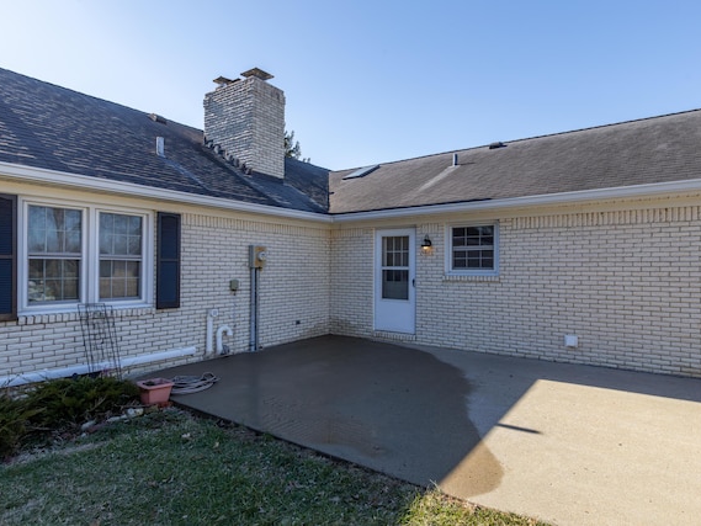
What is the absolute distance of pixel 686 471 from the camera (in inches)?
118

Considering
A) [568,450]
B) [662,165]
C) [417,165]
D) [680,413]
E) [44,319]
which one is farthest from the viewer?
[417,165]

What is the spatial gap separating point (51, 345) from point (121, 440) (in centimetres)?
219

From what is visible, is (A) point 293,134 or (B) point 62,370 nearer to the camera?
(B) point 62,370

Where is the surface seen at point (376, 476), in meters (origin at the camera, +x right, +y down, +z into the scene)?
(0.19, 1.58, 3.05)

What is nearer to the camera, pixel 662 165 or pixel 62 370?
pixel 62 370

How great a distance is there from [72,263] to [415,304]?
5752 mm

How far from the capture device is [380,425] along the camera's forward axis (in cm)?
400

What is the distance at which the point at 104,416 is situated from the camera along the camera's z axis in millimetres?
4318

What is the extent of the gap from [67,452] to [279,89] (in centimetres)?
852

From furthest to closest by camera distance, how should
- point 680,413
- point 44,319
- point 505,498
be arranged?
point 44,319, point 680,413, point 505,498

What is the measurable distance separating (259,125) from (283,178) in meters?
1.39

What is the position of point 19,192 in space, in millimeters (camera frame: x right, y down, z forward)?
(-3807, -809, 4847)

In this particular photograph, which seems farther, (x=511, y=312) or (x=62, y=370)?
(x=511, y=312)

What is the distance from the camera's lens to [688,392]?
498cm

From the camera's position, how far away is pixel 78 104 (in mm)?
7536

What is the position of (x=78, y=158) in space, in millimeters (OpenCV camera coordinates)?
(-3575, -1378, 5521)

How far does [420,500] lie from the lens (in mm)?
2669

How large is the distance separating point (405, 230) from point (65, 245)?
572 cm

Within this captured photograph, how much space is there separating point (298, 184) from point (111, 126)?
426cm

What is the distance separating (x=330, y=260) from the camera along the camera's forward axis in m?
9.56

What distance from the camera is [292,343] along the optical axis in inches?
333

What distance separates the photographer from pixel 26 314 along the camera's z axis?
4953mm
